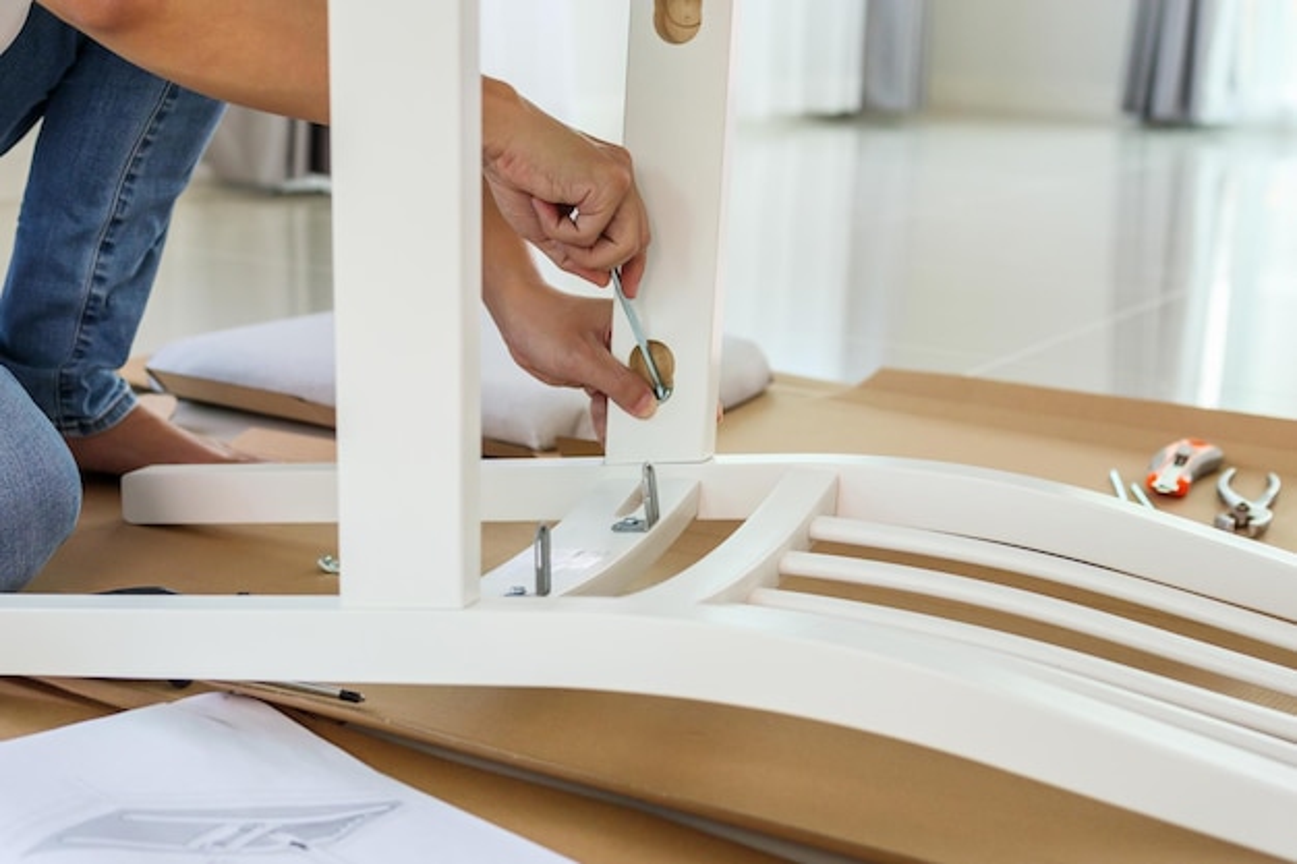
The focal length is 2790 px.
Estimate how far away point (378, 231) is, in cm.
131.3
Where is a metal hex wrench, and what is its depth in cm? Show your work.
Pixel: (641, 338)
Edges: (614, 268), (666, 400)
Size in pixels = √((666 - 614)² + (400 - 268)²) = 142 px
Actual size ≈ 8.1 cm
Distance = focal length × actual size / size in pixels = 2790 × 8.1 / 142 = 159.1 cm
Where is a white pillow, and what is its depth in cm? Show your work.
Pixel: (311, 380)
Edges: (150, 361), (759, 392)
Size in pixels = √((759 - 150)² + (392 - 361)²) = 610 px
Actual size ≈ 45.2 cm
Distance = focal length × actual size / size in pixels = 2790 × 45.2 / 610 = 206.7 cm
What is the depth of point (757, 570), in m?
1.411
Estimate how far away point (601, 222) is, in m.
1.473
